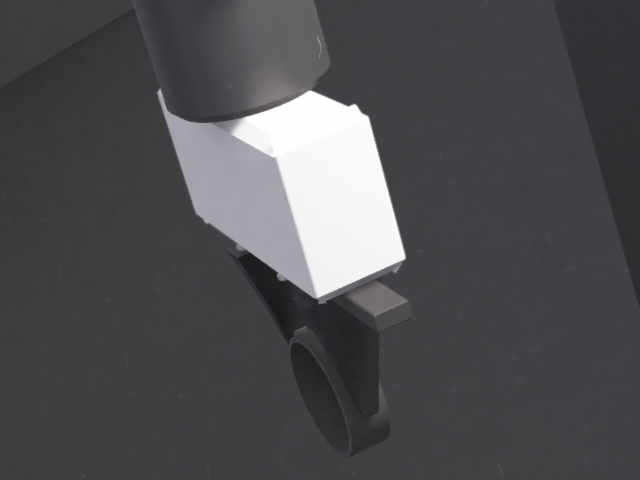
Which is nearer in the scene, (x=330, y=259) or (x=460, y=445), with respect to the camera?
(x=330, y=259)

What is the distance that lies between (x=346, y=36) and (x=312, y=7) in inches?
83.55

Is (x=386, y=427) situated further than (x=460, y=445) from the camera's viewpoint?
No

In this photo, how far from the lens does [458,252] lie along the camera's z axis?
81.62 inches

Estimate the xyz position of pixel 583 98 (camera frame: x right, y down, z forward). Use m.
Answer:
(0.137, -0.074, 0.806)

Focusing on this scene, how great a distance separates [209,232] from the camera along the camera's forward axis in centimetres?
228.7

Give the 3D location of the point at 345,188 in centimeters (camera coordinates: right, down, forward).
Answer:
(0.7, -1.4, 43.0)

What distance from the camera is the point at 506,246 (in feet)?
6.727

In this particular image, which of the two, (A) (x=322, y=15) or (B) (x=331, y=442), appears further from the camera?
(A) (x=322, y=15)

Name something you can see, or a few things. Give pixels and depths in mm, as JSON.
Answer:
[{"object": "cap", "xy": [327, 402], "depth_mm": 523}]

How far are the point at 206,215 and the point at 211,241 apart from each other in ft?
5.786

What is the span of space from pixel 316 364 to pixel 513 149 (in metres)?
1.704

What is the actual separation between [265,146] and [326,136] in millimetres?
17

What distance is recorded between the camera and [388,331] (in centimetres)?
200.6

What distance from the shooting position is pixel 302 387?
522mm

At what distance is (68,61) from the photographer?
279.9 cm

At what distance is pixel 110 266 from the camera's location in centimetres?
230.5

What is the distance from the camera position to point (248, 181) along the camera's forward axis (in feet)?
1.474
